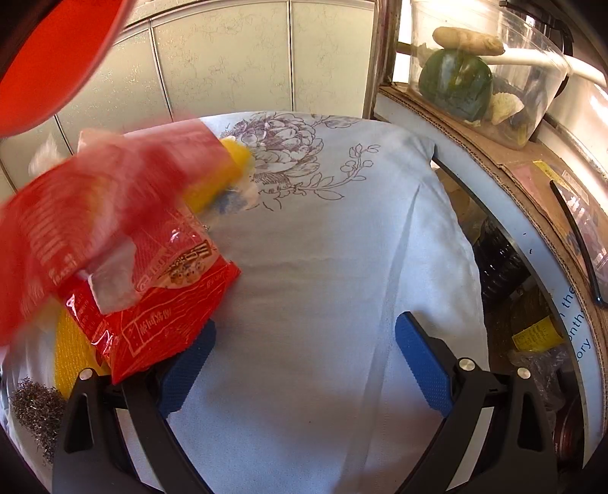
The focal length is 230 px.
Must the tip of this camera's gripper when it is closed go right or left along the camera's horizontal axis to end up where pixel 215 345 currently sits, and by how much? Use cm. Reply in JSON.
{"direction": "left", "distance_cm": 4.8}

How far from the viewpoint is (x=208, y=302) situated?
9.7 centimetres

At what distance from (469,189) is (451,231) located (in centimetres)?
10.3

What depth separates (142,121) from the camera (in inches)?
20.08

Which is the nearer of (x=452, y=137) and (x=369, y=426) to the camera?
(x=369, y=426)

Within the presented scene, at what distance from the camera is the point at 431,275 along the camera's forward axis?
0.125 meters

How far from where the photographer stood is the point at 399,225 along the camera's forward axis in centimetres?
15.1

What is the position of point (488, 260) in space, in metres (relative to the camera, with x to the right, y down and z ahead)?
(0.391, 0.022, 0.387)

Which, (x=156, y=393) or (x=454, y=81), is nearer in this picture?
(x=156, y=393)

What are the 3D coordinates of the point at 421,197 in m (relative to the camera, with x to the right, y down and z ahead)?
(0.088, -0.040, 0.160)

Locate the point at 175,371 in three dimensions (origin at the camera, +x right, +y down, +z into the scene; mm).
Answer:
(-47, 44, 67)

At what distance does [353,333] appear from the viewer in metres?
0.113

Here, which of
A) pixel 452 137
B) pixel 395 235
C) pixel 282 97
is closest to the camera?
pixel 395 235

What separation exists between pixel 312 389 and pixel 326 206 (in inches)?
4.71

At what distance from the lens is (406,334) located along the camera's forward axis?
0.322ft

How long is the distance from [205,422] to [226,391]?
22 millimetres

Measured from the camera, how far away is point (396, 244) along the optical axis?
14.3 centimetres

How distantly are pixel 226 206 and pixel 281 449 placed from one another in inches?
6.33

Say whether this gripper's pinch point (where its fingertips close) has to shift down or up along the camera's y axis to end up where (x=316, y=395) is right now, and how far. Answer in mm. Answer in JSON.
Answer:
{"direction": "down", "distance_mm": 32}

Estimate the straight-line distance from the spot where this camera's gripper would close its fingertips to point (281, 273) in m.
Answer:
0.028

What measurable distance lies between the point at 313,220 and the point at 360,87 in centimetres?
81.9

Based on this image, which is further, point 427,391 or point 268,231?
point 268,231

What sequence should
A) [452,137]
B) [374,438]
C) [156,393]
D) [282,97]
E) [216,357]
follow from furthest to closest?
[282,97] > [452,137] > [216,357] > [374,438] > [156,393]

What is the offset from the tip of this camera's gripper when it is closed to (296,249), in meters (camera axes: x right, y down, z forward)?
(-0.006, -0.037, 0.016)

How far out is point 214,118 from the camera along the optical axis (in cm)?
22.7

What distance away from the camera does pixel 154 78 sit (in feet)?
1.392

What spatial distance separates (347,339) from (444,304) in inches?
2.34
